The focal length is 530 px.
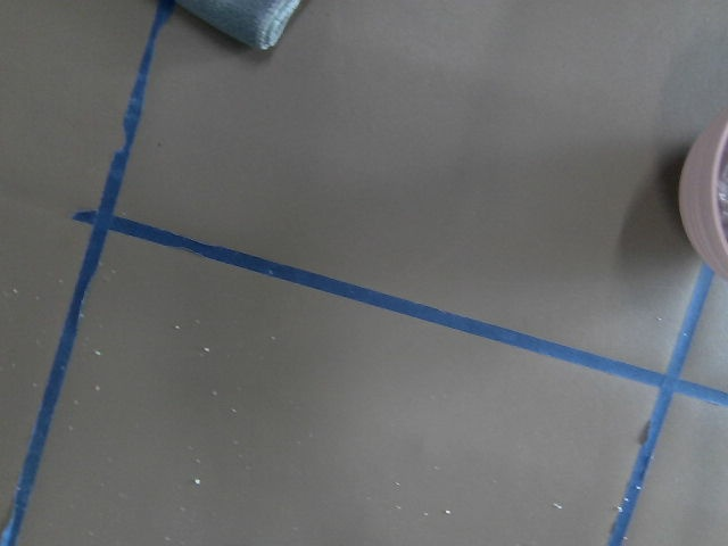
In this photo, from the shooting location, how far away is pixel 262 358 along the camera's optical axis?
1.149 ft

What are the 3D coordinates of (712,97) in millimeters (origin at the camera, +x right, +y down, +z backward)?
(236, -118, -356)

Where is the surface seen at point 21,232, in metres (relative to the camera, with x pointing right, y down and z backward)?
(-0.221, -0.025, -0.337)

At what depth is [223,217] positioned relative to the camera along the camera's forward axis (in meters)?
0.343

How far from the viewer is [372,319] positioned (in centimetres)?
35.3

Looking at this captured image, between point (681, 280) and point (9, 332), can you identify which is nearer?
point (9, 332)

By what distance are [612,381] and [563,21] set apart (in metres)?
0.246

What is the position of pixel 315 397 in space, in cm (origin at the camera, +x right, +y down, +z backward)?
(-3.3, 8.5, -35.4)

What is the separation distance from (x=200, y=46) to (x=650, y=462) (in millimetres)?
415

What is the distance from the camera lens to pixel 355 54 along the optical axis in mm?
342

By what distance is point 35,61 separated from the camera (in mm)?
331

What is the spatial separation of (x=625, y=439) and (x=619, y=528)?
0.211ft

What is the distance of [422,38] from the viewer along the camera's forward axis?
343 mm

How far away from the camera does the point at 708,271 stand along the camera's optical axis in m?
0.363

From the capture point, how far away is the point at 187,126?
0.338 meters

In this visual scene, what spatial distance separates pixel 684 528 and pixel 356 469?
23.9cm

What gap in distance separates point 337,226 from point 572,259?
0.161 metres

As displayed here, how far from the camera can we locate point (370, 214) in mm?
348

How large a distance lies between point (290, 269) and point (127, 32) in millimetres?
182
